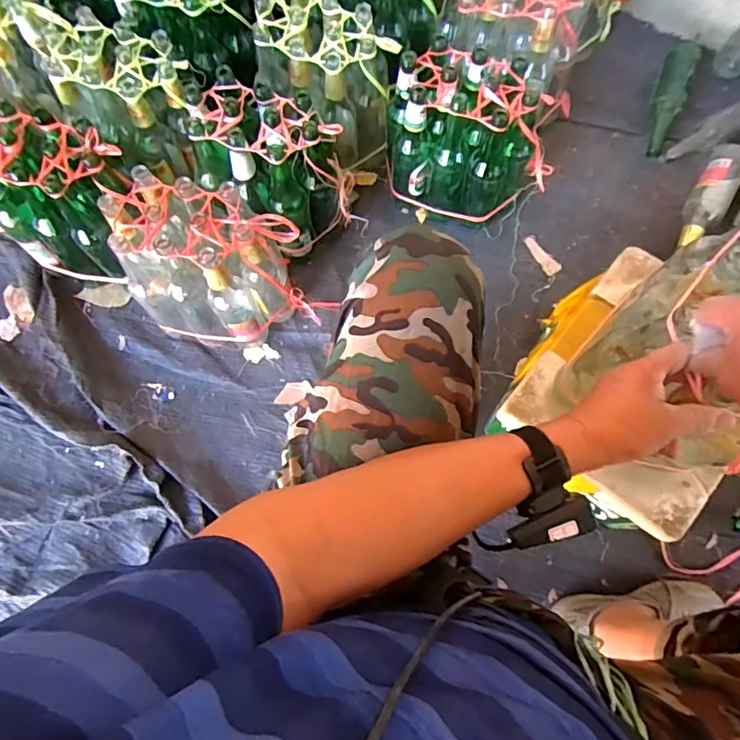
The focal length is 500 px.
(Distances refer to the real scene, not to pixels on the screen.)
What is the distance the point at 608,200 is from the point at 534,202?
0.161 meters

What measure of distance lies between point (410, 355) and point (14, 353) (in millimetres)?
881

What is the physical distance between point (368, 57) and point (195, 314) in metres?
0.531

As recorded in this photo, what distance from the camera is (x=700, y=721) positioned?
0.408 m

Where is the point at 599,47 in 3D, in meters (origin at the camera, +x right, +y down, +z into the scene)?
(0.508, -0.714, 1.106)

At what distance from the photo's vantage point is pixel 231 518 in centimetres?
33.4

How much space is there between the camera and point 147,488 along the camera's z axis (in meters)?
0.863

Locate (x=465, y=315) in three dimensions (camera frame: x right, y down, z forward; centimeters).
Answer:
(8.3, -4.7, 43.1)

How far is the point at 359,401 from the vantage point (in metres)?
0.425

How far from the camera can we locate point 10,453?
890mm

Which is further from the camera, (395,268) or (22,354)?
(22,354)

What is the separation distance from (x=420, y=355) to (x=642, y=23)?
1.179 metres

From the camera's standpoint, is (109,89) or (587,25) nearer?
(109,89)

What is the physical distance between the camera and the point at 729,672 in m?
0.447

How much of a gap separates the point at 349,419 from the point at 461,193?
0.670m

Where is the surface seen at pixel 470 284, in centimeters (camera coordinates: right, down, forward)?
(8.8, -7.5, 43.6)

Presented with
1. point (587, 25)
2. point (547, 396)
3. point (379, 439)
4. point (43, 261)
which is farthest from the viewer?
point (587, 25)

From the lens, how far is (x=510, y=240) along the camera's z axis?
999 mm

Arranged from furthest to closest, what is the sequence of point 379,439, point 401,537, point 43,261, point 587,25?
point 587,25, point 43,261, point 379,439, point 401,537

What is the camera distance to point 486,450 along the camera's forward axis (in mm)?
391

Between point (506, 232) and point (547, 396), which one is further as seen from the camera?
point (506, 232)

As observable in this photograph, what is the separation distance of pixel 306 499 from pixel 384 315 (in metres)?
0.169

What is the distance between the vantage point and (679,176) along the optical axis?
1.055 metres
